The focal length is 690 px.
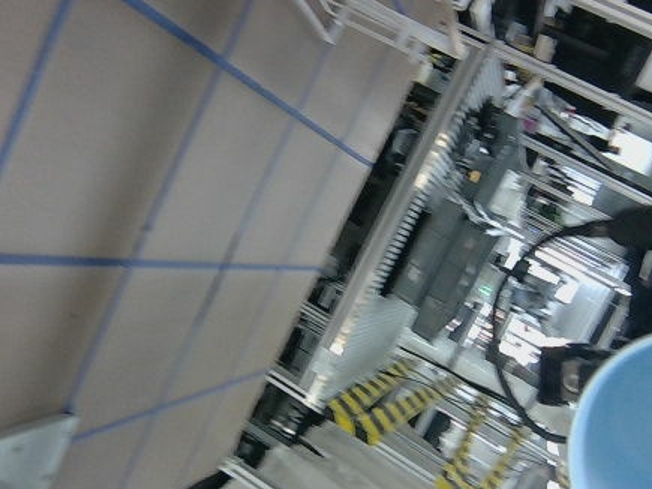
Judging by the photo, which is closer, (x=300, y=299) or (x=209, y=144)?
(x=209, y=144)

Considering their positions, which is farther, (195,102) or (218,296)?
(218,296)

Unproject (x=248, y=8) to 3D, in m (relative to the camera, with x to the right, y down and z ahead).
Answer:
(-0.081, -0.245, 0.736)

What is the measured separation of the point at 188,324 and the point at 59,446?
10.14 inches

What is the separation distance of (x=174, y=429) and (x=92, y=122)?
0.695 meters

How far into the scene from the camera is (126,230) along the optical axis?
73.8 centimetres

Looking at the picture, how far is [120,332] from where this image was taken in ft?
2.743

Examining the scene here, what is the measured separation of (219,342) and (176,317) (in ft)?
0.669

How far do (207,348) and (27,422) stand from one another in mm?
388

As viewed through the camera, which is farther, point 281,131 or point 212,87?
point 281,131

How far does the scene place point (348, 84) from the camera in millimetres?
1095

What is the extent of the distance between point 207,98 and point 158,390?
471 mm

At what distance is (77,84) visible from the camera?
0.572 metres

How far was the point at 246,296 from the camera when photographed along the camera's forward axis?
3.798 feet

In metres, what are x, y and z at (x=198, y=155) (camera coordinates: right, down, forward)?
(-0.144, -0.101, 0.795)

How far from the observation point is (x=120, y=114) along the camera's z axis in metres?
0.639

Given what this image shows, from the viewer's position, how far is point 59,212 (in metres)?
0.628

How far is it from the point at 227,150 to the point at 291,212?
316 millimetres

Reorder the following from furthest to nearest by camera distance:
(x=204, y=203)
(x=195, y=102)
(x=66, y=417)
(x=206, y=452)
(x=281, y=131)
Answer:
(x=206, y=452), (x=281, y=131), (x=204, y=203), (x=66, y=417), (x=195, y=102)

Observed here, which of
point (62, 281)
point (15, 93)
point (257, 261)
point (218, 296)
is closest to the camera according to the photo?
point (15, 93)

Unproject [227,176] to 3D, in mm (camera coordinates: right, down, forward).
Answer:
(-124, -85, 881)

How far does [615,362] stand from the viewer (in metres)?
0.303

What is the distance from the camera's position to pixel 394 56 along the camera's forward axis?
1227 millimetres
